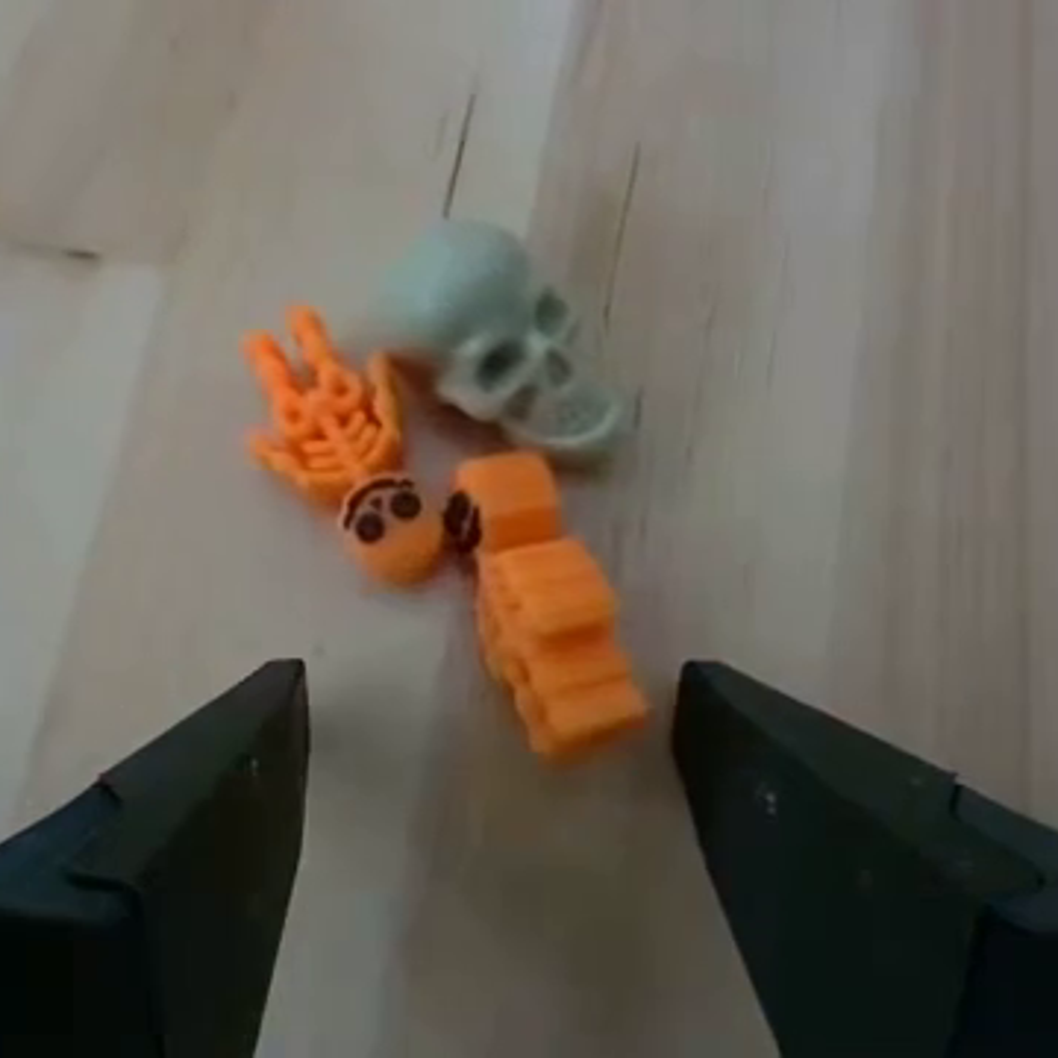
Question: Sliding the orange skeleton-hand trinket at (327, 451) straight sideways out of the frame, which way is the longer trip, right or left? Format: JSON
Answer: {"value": "right"}

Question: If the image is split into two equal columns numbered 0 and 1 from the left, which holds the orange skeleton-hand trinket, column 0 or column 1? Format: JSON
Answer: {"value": "column 0"}

